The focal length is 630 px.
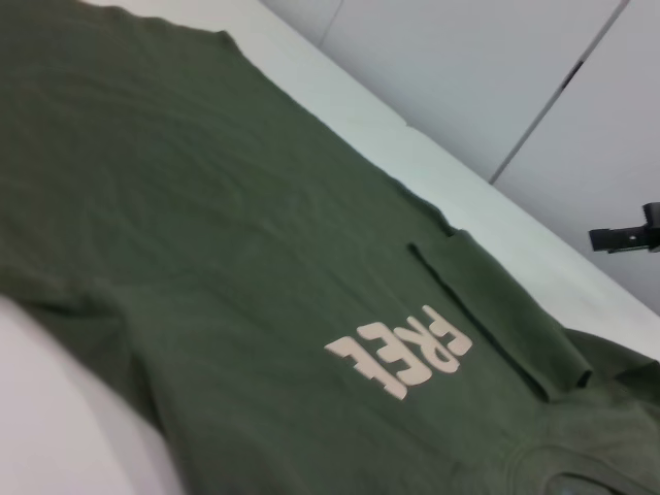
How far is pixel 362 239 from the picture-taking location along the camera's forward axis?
1.732 ft

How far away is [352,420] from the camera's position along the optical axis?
0.334 meters

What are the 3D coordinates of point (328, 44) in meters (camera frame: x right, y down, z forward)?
(0.009, -0.355, 1.080)

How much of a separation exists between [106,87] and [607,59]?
65.7 centimetres

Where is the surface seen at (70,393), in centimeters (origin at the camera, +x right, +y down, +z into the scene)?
(-10.5, 5.9, 26.3)

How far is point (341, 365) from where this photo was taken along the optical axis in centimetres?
36.8

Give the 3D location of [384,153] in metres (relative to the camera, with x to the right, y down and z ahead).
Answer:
(0.075, -0.121, 0.773)

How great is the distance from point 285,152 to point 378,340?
0.816 ft

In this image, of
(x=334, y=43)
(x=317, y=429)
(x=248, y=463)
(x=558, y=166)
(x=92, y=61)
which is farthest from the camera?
(x=334, y=43)

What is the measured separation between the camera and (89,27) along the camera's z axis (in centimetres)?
60.6

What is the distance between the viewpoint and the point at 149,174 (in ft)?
1.430

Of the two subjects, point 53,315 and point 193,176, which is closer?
point 53,315

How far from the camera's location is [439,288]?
0.529 meters

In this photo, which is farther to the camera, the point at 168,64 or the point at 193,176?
the point at 168,64

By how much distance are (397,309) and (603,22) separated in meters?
0.608

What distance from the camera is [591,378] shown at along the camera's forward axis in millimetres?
523

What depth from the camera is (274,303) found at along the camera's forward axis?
1.268ft

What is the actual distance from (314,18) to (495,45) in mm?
330

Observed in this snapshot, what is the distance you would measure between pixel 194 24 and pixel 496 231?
17.99 inches

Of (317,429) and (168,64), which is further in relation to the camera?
(168,64)

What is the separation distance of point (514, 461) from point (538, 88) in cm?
65.8

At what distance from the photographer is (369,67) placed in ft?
3.421

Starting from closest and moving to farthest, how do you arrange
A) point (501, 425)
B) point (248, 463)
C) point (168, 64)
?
point (248, 463), point (501, 425), point (168, 64)
